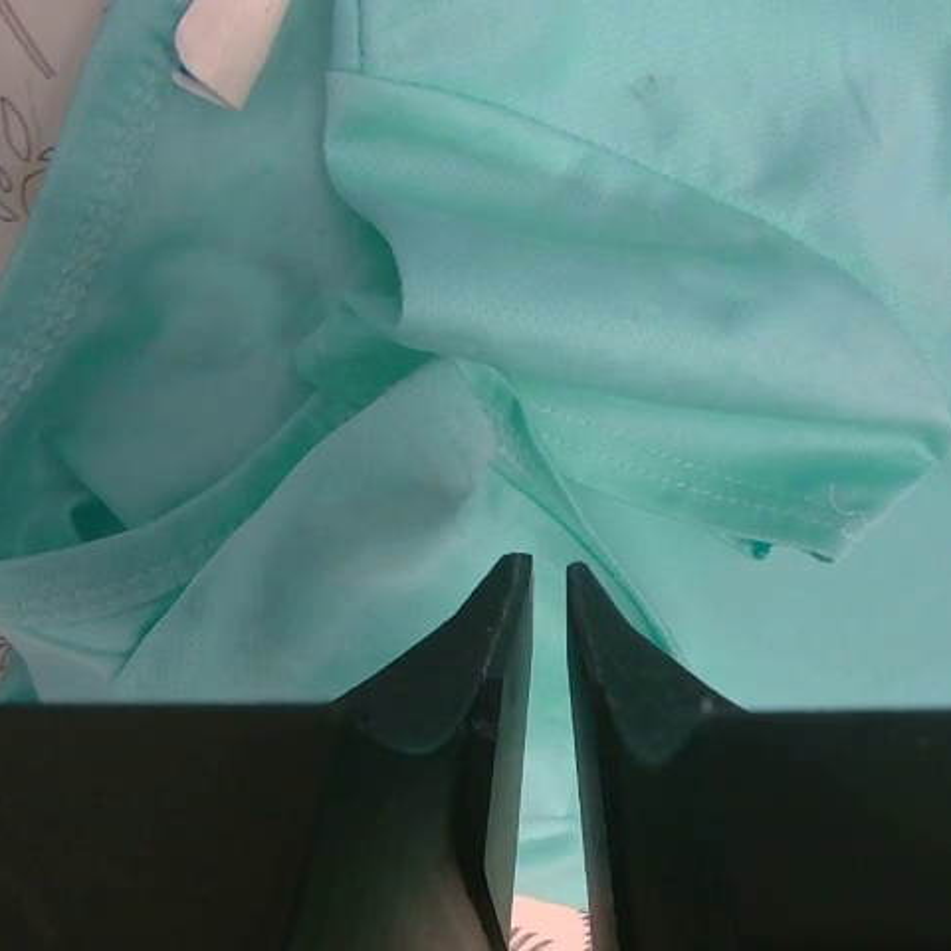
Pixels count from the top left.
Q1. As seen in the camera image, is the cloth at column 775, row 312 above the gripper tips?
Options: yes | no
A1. yes

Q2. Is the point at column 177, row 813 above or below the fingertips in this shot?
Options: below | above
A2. below

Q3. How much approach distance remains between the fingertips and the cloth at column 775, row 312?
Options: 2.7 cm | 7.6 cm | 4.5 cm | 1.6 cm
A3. 4.5 cm

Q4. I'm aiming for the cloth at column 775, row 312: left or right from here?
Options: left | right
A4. right

